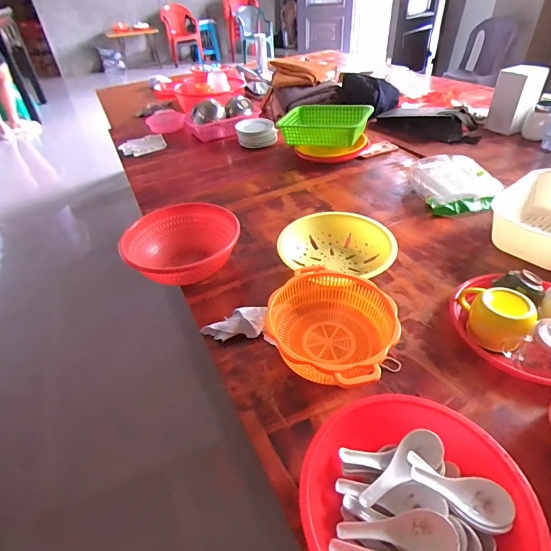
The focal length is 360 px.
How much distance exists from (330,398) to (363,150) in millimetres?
950

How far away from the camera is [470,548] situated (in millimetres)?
390

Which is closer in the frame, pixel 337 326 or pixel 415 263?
pixel 337 326

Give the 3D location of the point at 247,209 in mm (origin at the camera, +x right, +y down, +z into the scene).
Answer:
(-82, -197, 1076)

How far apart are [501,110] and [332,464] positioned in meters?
1.37

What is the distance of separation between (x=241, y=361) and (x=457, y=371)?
14.57 inches

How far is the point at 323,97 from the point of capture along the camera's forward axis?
157.0 cm

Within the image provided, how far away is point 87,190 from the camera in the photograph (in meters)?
2.49

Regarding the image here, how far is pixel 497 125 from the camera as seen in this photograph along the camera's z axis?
131.0 centimetres

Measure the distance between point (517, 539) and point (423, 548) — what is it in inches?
3.82

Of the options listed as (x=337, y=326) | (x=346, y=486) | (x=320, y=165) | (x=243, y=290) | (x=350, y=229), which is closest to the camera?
(x=346, y=486)

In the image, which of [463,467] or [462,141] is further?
[462,141]

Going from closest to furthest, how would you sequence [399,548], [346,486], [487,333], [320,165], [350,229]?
[399,548] < [346,486] < [487,333] < [350,229] < [320,165]

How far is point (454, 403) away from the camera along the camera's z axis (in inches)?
22.03

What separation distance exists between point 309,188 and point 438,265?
0.50 metres

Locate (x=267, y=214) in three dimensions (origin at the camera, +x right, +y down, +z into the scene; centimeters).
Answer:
(-2.4, -17.7, 105.0)

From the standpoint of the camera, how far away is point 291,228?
871mm

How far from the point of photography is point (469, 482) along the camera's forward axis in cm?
43.0

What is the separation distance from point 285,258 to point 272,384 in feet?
0.99

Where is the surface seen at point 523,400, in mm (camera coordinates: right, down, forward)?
(381, 192, 556)

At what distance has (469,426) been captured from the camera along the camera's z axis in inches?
17.98

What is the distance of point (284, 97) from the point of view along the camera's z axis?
5.226ft

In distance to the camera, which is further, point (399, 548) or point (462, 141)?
point (462, 141)
